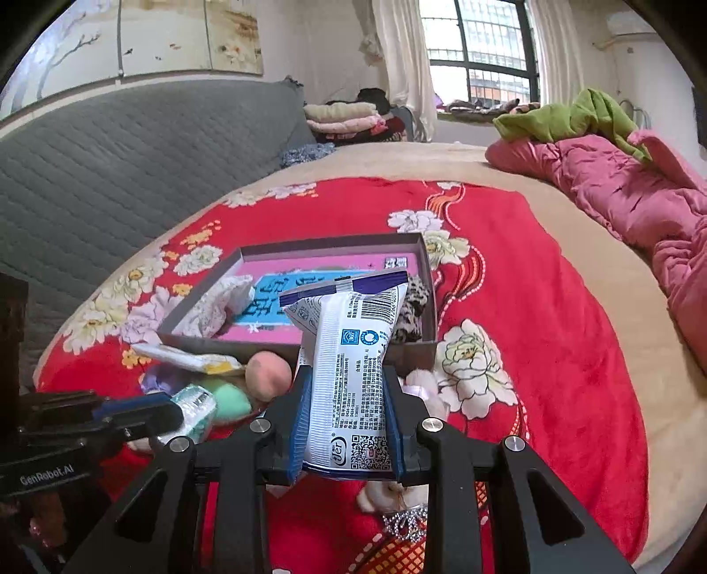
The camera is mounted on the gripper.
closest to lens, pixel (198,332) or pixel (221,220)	Pixel (198,332).
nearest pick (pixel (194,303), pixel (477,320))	Pixel (477,320).
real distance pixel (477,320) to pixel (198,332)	30.4cm.
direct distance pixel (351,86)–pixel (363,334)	296.7cm.
